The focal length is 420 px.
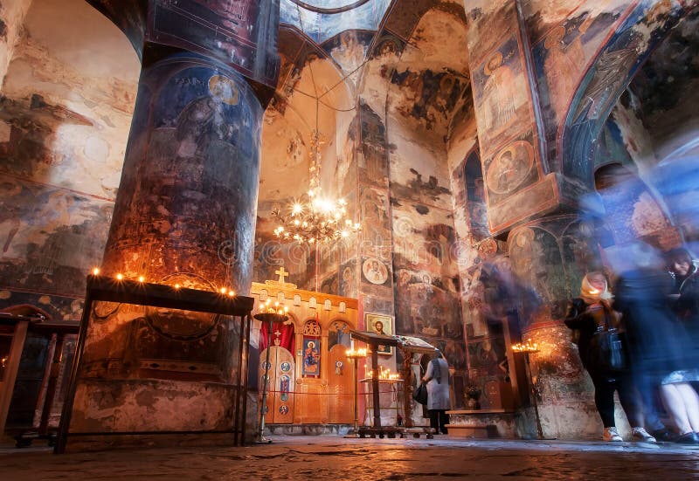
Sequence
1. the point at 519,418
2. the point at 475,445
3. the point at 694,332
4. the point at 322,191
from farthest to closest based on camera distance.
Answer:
the point at 322,191
the point at 519,418
the point at 475,445
the point at 694,332

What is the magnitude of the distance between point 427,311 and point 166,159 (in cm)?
995

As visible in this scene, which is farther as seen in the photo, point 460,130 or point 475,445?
point 460,130

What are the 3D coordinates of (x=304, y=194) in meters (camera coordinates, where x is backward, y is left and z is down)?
(-17.55, 1.87, -1.93)

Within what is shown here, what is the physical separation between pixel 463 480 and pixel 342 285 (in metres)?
11.9

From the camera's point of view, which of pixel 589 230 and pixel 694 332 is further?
pixel 589 230

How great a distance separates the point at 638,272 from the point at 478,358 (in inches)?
395

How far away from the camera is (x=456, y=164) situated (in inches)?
631

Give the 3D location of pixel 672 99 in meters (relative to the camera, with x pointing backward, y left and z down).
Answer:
(-13.09, -10.03, -4.40)

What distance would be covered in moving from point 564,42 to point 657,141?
20.7 feet

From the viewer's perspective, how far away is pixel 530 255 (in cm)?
862

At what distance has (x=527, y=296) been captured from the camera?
8.45 metres

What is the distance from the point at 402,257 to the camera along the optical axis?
1380 cm

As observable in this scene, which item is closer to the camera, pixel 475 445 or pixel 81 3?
pixel 475 445

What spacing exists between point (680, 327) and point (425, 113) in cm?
1394

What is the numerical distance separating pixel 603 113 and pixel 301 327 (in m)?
9.07

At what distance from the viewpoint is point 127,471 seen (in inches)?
80.4

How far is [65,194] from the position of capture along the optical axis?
11570 millimetres

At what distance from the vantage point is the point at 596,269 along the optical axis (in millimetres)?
8008

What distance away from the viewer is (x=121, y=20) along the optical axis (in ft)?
25.4

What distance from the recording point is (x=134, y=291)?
4.10 metres

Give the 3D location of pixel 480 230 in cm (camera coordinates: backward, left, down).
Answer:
(-1467, -458, -33)

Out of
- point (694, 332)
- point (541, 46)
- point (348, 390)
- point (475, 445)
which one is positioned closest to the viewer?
point (694, 332)
